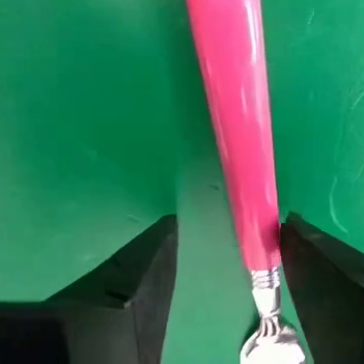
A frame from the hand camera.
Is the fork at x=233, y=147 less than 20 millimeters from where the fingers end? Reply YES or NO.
NO
